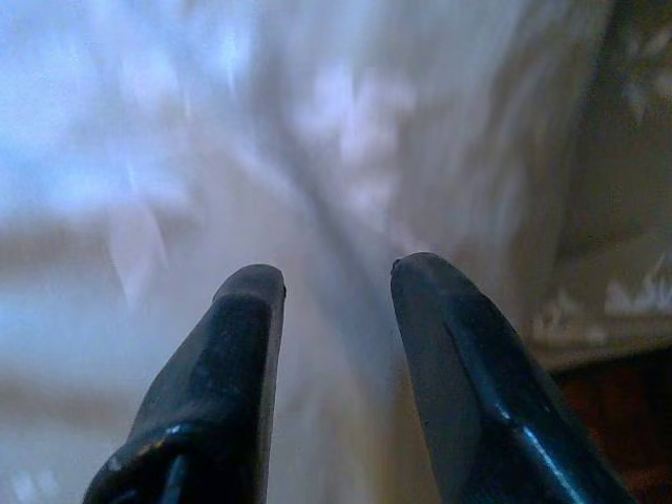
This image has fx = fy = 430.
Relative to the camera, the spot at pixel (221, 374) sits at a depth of 5.9 centimetres.
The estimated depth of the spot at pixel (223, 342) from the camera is 6.4 centimetres.
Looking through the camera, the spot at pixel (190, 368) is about 6.1 centimetres away.
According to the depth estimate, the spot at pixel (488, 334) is 6.4 centimetres from the camera.
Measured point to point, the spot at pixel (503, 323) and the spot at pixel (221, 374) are 4.4 centimetres apart.
